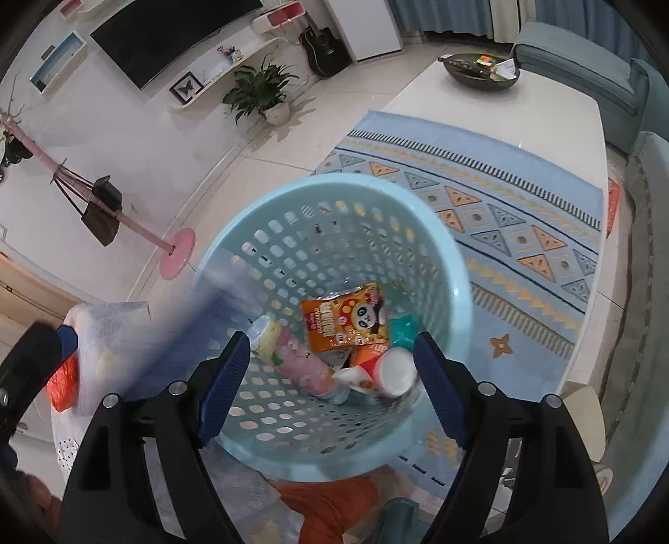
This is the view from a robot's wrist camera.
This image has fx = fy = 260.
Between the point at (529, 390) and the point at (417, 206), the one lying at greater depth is the point at (529, 390).
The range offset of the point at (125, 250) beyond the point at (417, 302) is 100.2 centimetres.
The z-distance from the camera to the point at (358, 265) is 34.8 centimetres.
